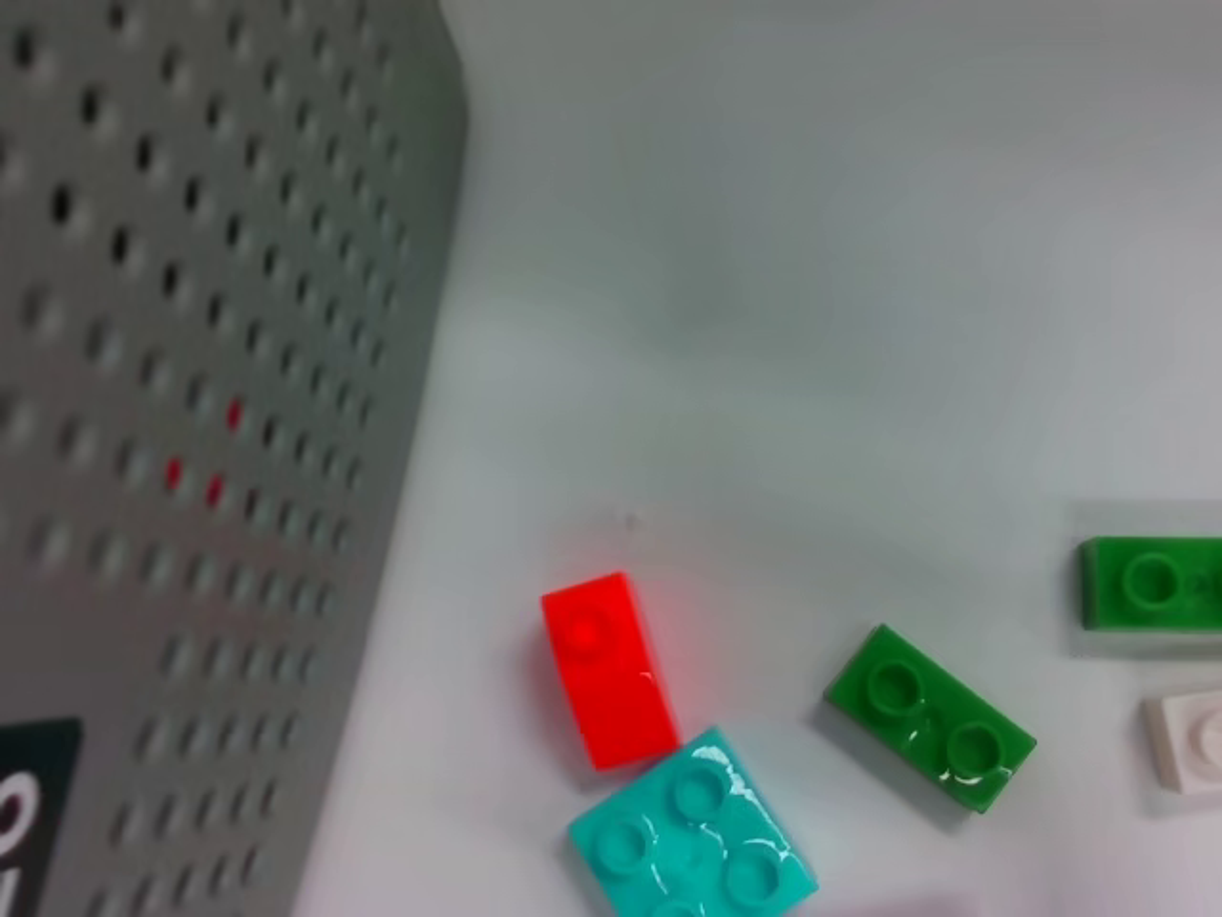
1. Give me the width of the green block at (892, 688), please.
0.016m
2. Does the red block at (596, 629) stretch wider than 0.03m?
No
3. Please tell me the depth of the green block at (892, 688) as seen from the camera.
0.196m
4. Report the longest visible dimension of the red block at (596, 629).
0.031m
